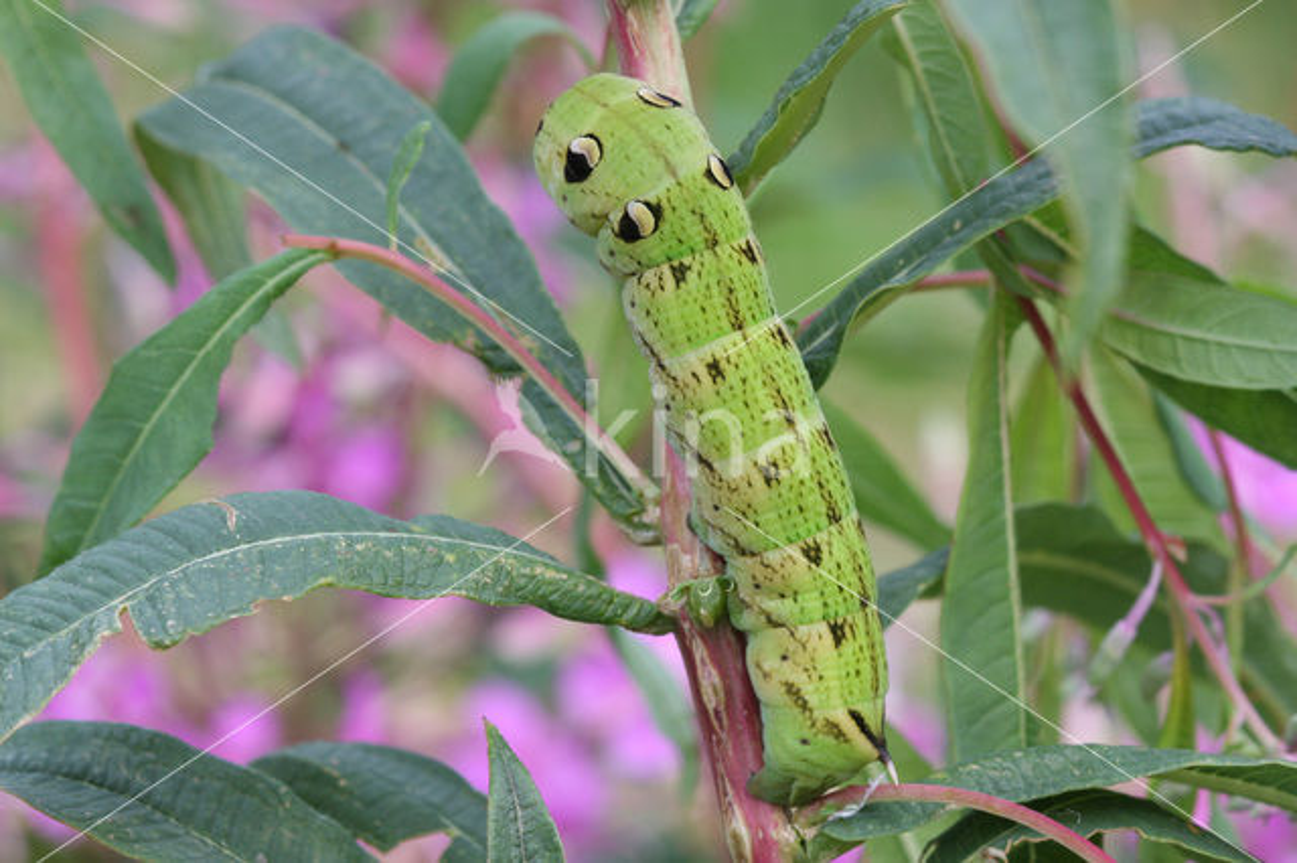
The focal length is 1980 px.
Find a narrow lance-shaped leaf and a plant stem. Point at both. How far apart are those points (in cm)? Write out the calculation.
Narrow lance-shaped leaf: at (341, 189), depth: about 19.5 cm
Plant stem: at (1150, 531), depth: about 18.7 cm
Offset across the image: about 8.4 cm
Depth offset = 19.5 - 18.7 = 0.8 cm
Distance = sqrt(offset across the image^2 + depth offset^2) = sqrt(8.4^2 + 0.8^2) = 8.4 cm
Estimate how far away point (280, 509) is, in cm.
15.5
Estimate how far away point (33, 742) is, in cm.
16.6
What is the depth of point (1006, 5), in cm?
12.0
